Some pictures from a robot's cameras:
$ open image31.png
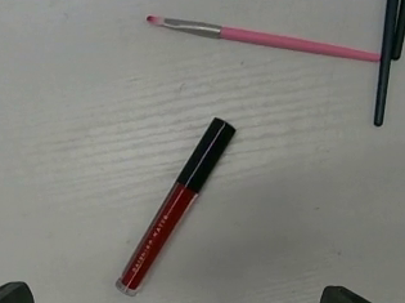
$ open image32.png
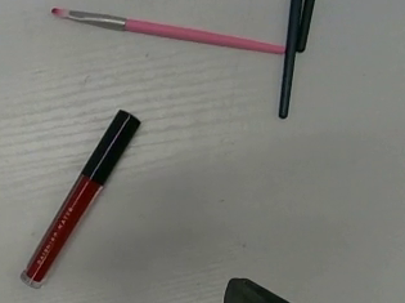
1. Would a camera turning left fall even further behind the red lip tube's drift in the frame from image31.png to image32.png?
No.
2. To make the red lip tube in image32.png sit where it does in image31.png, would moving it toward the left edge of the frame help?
No.
